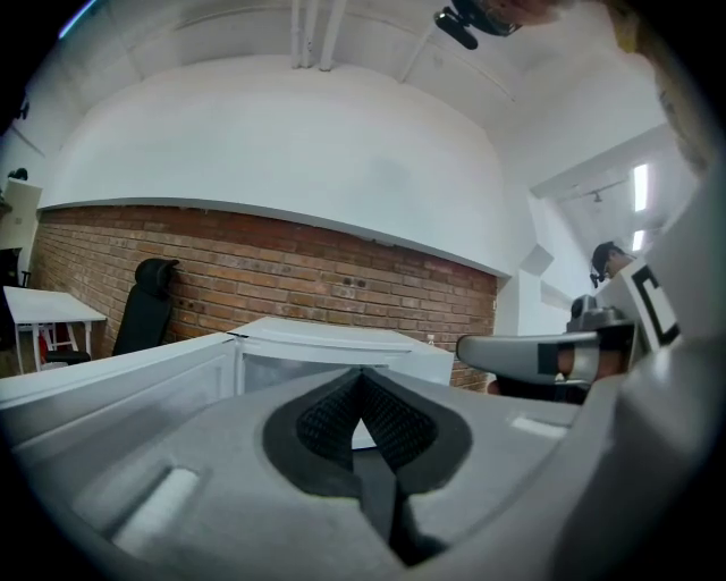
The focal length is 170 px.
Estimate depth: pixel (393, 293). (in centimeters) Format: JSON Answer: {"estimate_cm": 87.6}
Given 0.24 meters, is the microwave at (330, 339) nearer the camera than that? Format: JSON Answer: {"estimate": false}
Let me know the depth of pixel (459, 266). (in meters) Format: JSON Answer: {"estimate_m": 1.026}
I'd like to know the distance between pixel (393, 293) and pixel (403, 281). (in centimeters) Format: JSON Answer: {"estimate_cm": 8.7}
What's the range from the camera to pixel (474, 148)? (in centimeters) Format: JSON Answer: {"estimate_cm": 106.6}
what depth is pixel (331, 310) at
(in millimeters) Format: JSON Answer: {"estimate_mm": 783}
